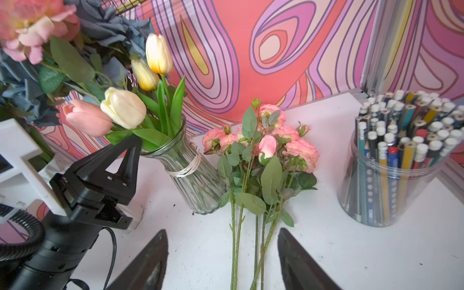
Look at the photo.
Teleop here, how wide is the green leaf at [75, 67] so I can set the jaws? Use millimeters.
25 mm
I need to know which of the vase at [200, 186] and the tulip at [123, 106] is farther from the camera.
The vase
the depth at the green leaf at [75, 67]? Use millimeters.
181 mm
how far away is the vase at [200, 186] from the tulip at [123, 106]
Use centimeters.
21.0 cm
